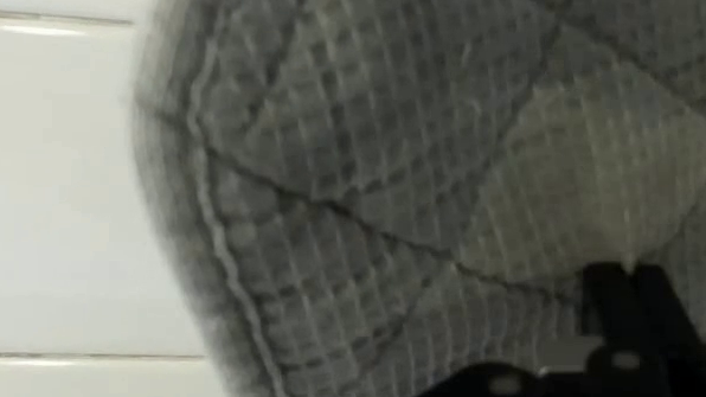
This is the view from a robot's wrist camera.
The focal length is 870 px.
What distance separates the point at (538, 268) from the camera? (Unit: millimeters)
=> 160 millimeters or so.
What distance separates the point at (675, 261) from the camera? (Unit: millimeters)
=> 165 millimeters or so.
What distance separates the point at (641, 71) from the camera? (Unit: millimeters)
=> 148 millimeters or so.
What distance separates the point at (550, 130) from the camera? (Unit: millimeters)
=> 149 millimeters or so.
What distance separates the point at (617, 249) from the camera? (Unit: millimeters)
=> 161 millimeters or so.
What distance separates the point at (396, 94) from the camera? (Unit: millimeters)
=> 139 millimeters or so.
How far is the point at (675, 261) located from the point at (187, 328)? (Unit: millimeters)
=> ~187 millimeters
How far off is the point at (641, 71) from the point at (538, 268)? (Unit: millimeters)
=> Looks like 41 millimeters.
